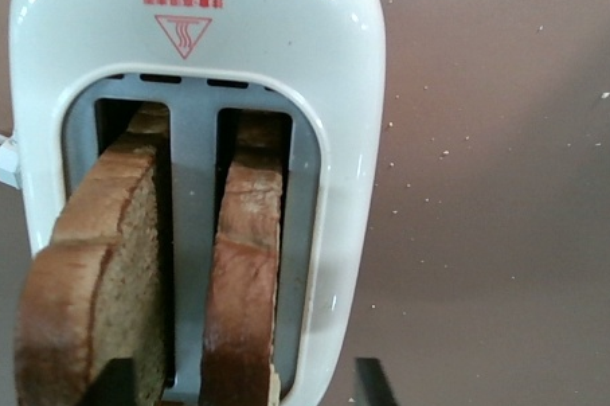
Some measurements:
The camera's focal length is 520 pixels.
Robot, how far up or down in your own frame do you need to shift to line up with the toaster at <198, 0>? In centimeters, please. No need to be exact.

up: 12 cm

distance from camera to the toaster at <198, 0>? In centimeters, please. No need to be exact.

15 cm

